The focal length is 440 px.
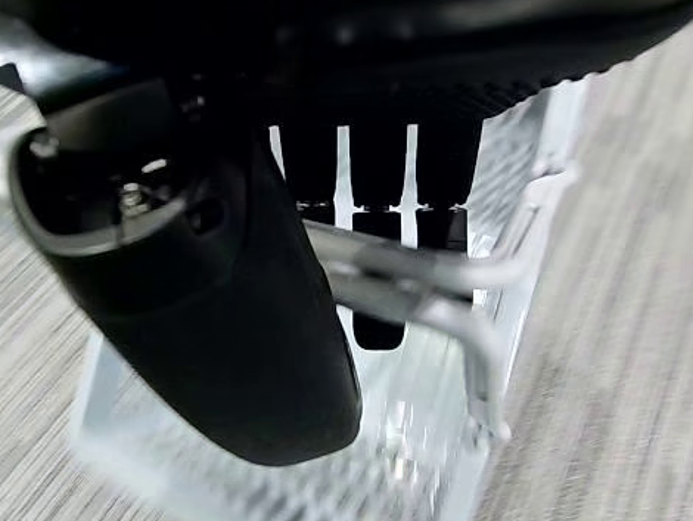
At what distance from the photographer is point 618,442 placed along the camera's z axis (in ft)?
1.95

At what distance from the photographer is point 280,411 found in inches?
3.27

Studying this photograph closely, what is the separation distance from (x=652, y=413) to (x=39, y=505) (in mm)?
848

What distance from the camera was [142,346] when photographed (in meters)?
0.06

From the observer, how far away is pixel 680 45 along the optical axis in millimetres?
965

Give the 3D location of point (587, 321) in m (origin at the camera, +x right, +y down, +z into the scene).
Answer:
(0.366, 0.091, 0.676)

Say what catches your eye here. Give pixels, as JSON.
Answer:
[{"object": "handle", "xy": [423, 287]}]

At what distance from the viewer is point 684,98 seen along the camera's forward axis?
2.923 feet

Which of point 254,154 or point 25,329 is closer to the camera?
point 254,154

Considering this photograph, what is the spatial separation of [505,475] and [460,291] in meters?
0.58

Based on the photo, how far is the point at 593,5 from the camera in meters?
0.05

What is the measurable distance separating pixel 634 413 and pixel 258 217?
0.72 metres

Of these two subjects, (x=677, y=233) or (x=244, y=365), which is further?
(x=677, y=233)

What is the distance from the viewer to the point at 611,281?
0.71 metres

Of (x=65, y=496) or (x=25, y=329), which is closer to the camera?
(x=65, y=496)

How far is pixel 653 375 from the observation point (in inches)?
24.95

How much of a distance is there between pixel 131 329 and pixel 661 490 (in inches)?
28.56

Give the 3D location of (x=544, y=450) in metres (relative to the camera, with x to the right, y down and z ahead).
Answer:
(0.266, 0.255, 0.596)
